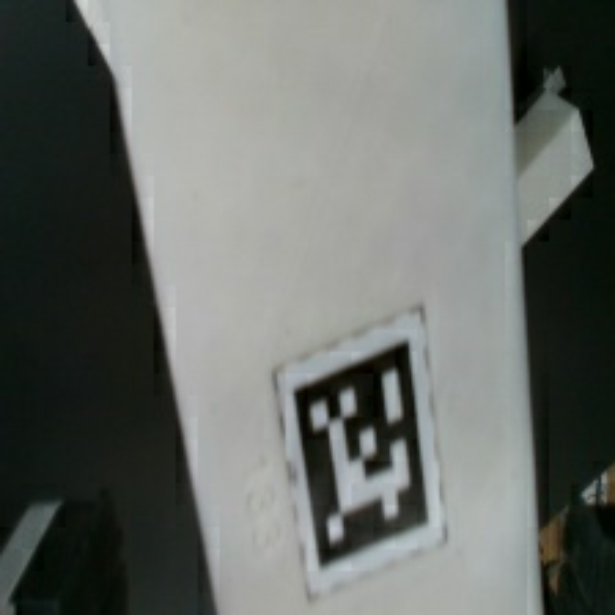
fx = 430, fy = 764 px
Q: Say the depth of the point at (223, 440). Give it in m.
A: 0.070 m
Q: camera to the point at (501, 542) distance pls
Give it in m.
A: 0.076 m
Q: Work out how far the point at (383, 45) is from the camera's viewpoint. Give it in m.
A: 0.063 m
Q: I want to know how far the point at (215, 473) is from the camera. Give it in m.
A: 0.071 m
